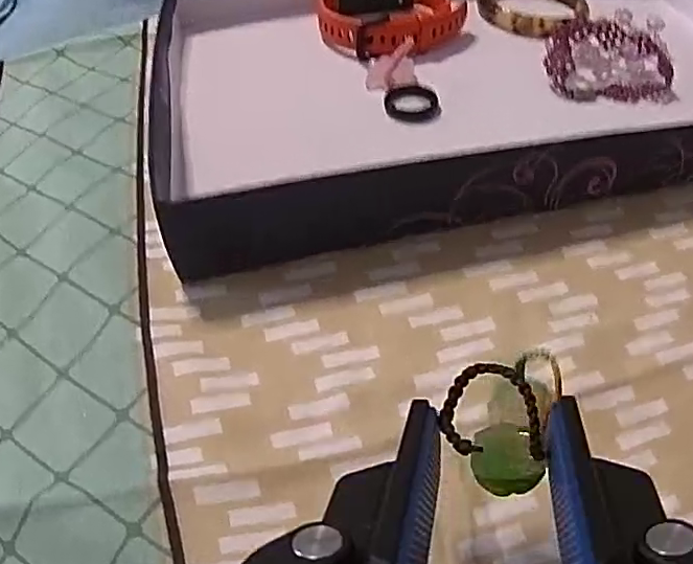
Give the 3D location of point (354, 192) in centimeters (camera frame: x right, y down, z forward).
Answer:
(0.2, -2.6, 18.9)

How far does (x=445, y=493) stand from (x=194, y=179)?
0.15m

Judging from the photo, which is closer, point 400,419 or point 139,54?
point 400,419

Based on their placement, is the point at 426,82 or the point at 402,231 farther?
the point at 426,82

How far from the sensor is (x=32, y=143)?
0.26 metres

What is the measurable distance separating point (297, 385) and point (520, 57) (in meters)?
0.20

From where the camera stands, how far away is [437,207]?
0.661ft

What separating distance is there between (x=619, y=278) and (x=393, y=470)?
12.7 cm

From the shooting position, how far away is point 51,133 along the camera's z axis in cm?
26.2

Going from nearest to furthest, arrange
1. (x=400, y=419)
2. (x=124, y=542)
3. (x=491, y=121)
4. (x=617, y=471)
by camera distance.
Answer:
(x=617, y=471), (x=124, y=542), (x=400, y=419), (x=491, y=121)

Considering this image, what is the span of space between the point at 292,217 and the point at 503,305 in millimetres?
68

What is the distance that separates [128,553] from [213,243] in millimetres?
92

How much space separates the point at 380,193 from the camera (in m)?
0.19

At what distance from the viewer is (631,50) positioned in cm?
27.0

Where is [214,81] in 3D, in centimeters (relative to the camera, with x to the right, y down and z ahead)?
(-6.3, -8.9, 28.0)

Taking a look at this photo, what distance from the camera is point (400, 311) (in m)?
0.19

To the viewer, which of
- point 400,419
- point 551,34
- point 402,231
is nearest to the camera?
point 400,419

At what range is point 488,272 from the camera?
19.8 centimetres

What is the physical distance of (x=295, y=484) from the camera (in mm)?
154

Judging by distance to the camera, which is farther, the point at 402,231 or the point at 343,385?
the point at 402,231

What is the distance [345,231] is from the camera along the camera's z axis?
20.1 cm

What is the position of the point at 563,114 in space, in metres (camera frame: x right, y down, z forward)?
(0.090, -0.071, 0.255)

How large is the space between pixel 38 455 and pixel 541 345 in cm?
14.7
